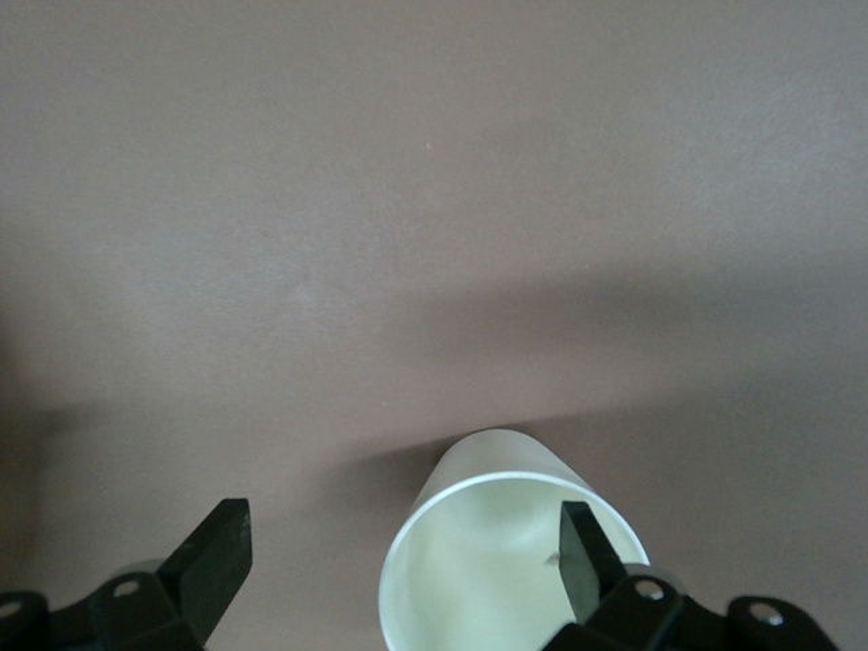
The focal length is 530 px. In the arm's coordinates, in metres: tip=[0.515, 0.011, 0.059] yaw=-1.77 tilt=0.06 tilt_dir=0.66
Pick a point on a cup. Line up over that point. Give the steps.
Cup: pixel (490, 596)
Spot straight below the gripper: (405, 530)
Gap right in the picture ≈ 0.028 m
Gap up in the picture ≈ -0.041 m
Picture right, in the arm's axes = (cos(yaw), sin(yaw)) = (cos(-1.77), sin(-1.77)) = (-0.198, -0.980)
Picture up, in the arm's axes = (-sin(yaw), cos(yaw)) = (0.980, -0.198)
Move = gap right × picture right + gap up × picture up = 0.028 × (-0.198, -0.980) + (-0.041) × (0.980, -0.198) = (-0.046, -0.019) m
Goal = tip + move = (0.515, 0.011) + (-0.046, -0.019) = (0.469, -0.008) m
Distance to move = √((-0.046)² + (-0.019)²) = 0.050 m
Lined up already (within 0.02 m)? 0.050 ≥ 0.02, so no
